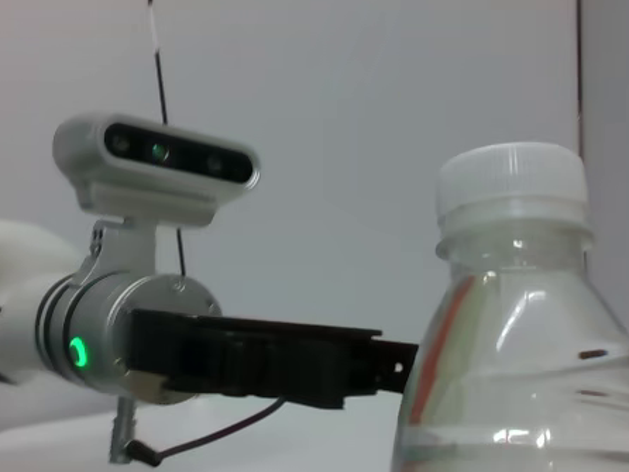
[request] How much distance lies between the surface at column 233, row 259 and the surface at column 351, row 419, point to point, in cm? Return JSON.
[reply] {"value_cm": 20}
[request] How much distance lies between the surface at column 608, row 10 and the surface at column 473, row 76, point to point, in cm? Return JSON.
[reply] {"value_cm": 13}
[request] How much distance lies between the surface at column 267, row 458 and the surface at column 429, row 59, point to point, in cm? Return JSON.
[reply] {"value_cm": 40}
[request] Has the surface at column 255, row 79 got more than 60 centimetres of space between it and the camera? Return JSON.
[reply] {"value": true}
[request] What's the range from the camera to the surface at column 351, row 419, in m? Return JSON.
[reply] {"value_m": 0.72}
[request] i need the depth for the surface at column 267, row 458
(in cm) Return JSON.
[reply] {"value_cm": 66}
